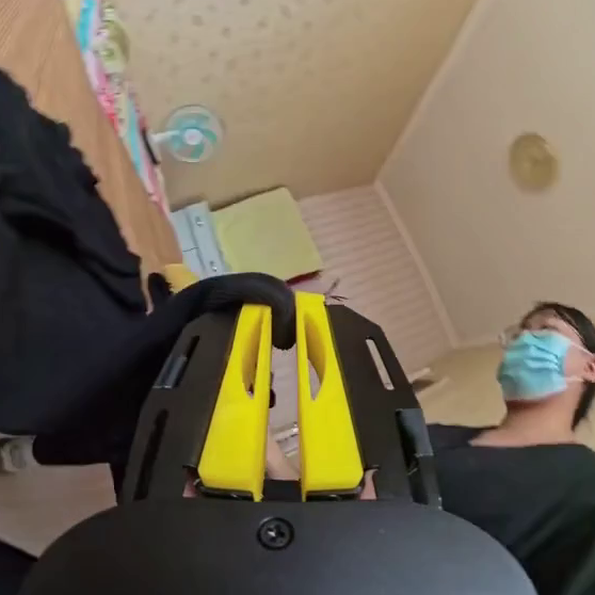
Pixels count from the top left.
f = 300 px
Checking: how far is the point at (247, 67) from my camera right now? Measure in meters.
~1.626 m

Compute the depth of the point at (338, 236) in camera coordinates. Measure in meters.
~3.466 m

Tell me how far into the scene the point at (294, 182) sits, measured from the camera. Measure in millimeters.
~3168 mm

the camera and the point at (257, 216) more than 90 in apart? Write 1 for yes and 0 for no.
1

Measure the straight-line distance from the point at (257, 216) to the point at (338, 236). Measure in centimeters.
~100.8 cm

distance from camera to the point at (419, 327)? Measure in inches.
~129.5 in

